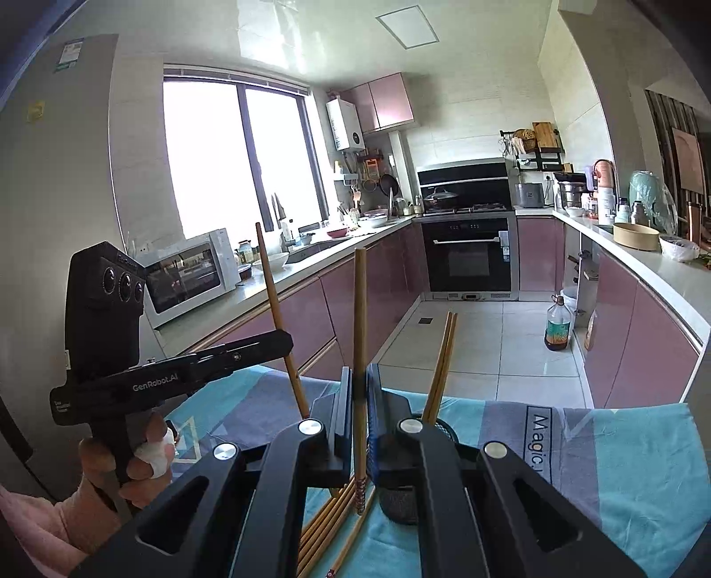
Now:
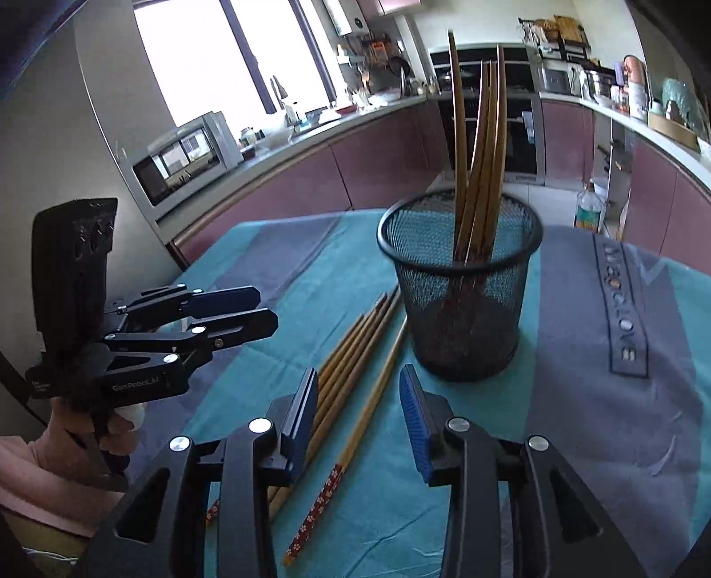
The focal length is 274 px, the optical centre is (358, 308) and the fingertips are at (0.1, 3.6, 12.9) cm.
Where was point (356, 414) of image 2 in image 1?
[336, 552]
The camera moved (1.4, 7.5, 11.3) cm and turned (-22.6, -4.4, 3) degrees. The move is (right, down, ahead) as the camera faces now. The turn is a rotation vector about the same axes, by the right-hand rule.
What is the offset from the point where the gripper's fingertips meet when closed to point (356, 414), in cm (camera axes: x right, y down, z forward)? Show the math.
Match in image 1: (336, 552)
Lens distortion: too large to triangulate
Depth ~ 17.8 cm
Right of the camera ~ -0.2 cm
Down from the camera ~ 7.3 cm
Offset = (right, down, depth) - fingertips = (-0.2, 7.3, 17.8) - (0.1, 3.6, 12.9) = (-0.3, 3.7, 4.9) cm
Is that point where the fingertips would close? no
